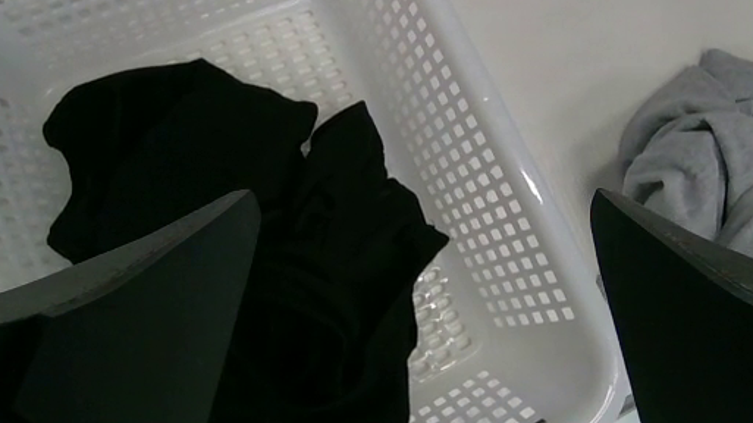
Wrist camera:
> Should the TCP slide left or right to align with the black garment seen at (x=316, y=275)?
From the hand's current position, the black garment seen at (x=316, y=275) is to the left.
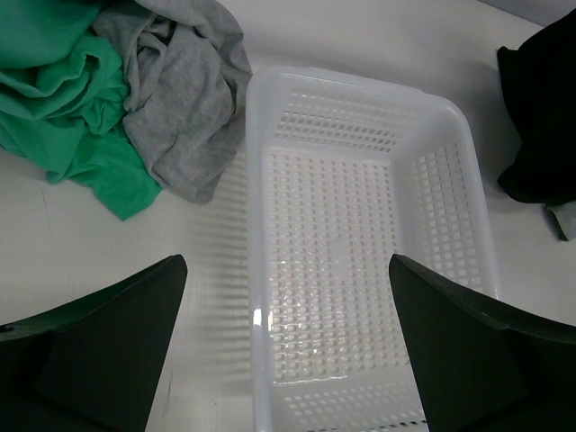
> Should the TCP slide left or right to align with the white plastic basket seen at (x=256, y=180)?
From the hand's current position, the white plastic basket seen at (x=256, y=180) is to the left.
